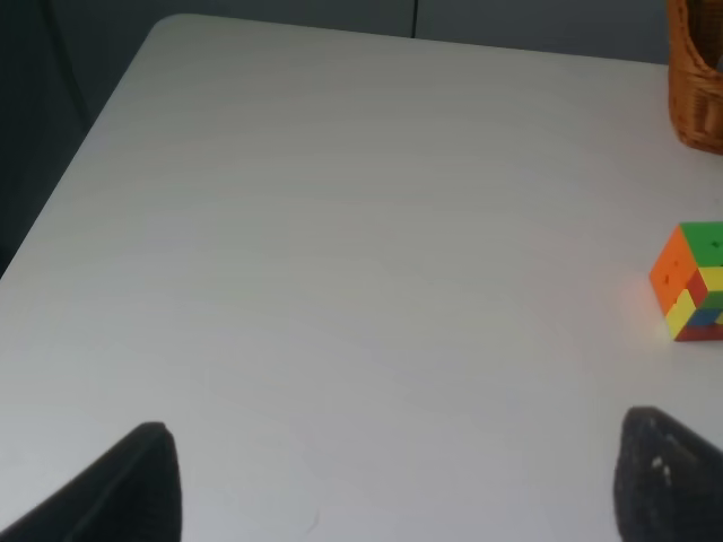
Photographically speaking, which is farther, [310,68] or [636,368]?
[310,68]

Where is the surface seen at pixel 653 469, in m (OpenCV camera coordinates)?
(0.041, 0.028, 0.097)

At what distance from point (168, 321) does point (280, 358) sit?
7.6 cm

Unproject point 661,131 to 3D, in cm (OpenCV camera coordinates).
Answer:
(25.3, -11.4, 58.3)

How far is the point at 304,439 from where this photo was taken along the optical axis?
15.33 inches

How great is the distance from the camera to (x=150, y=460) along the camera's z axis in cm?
9.6

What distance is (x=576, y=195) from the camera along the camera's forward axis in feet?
1.738

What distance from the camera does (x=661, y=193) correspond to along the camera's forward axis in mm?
536

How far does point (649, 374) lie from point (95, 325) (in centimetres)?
34.5

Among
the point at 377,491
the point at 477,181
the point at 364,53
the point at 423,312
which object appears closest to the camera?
the point at 377,491

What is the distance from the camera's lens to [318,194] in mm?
514

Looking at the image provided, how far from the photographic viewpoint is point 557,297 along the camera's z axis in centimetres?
46.6

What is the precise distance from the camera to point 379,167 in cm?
53.6

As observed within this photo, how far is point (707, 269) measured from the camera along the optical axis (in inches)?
16.54

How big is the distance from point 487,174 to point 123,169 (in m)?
0.278

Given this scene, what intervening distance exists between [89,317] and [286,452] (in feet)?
0.508

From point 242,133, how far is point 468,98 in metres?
0.198

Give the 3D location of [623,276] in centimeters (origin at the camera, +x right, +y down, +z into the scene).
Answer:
(18.3, 0.6, 48.2)

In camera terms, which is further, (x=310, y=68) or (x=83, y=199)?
(x=310, y=68)

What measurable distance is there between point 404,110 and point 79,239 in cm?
27.9

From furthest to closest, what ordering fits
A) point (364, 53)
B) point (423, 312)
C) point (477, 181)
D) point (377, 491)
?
point (364, 53) → point (477, 181) → point (423, 312) → point (377, 491)

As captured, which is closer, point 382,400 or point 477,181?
point 382,400

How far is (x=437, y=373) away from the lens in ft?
1.387
